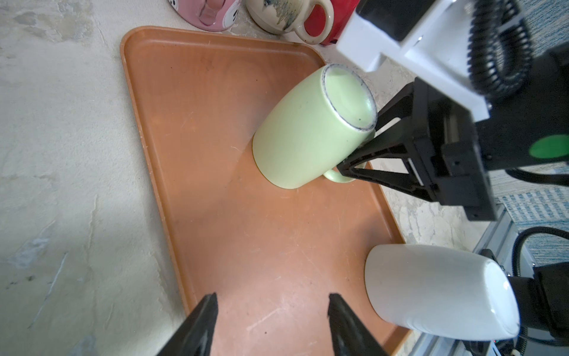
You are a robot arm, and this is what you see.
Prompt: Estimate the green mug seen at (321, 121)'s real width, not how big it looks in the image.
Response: 7.3 centimeters.

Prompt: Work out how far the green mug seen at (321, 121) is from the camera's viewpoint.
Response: 15.0 centimeters.

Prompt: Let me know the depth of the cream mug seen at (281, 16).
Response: 25.5 centimeters.

